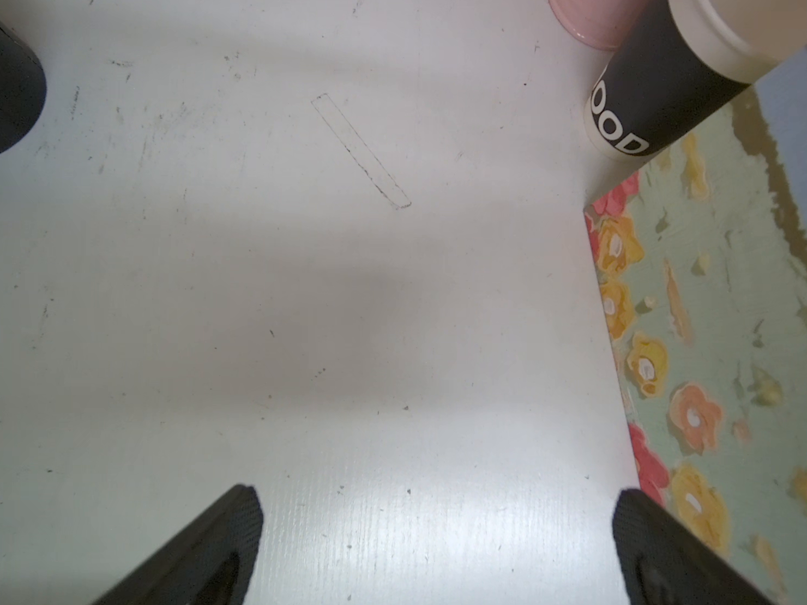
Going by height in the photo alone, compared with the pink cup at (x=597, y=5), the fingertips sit lower.
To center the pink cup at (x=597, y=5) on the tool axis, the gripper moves 12 cm to the right and 15 cm up.
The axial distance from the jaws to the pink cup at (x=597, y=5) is 27 cm.
